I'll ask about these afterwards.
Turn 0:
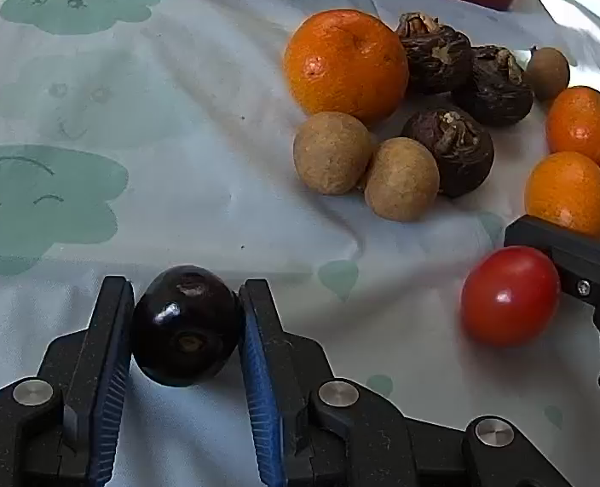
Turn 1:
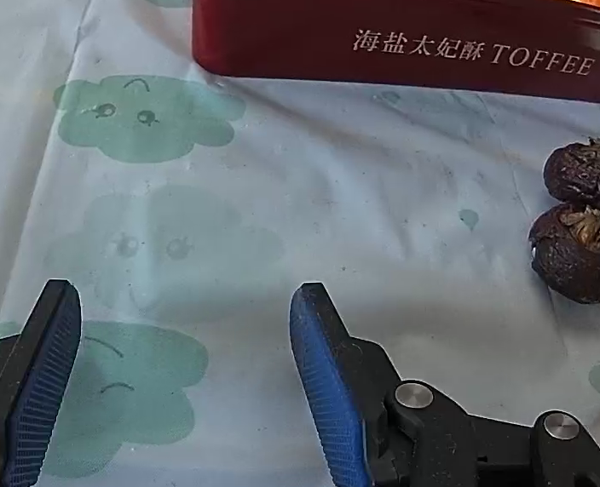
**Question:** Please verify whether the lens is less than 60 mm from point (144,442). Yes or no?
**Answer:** no

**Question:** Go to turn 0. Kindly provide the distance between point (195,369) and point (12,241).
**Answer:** 60 mm

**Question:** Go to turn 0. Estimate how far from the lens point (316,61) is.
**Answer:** 157 mm

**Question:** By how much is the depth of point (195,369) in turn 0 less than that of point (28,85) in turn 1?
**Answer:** 57 mm

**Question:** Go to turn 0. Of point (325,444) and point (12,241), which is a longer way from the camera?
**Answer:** point (12,241)

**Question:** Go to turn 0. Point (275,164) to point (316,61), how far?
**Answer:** 35 mm

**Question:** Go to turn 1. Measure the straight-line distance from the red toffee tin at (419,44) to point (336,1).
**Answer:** 40 mm

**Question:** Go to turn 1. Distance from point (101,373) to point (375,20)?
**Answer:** 146 mm

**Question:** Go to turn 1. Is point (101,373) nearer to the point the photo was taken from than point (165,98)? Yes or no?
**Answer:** yes

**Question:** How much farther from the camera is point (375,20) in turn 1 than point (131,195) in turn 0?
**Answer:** 34 mm

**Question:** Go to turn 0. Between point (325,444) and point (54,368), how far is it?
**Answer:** 46 mm

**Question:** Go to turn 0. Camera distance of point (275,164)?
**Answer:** 164 mm

